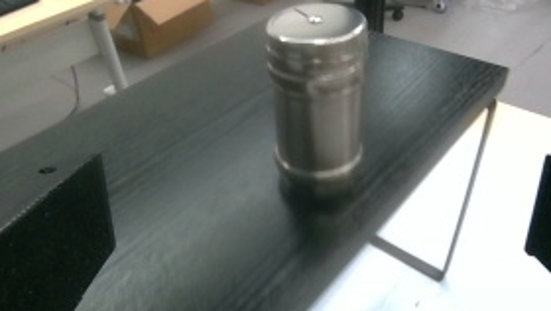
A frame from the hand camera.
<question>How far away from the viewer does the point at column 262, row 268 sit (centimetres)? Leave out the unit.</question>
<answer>17.6</answer>
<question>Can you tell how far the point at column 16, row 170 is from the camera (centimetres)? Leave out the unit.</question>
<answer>23.7</answer>
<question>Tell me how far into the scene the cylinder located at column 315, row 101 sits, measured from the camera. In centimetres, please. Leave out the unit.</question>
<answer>17.0</answer>
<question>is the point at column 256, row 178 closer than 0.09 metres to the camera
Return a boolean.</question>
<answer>false</answer>
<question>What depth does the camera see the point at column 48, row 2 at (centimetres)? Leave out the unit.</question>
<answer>118.6</answer>
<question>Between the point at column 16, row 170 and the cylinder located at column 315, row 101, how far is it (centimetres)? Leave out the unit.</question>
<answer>17.6</answer>
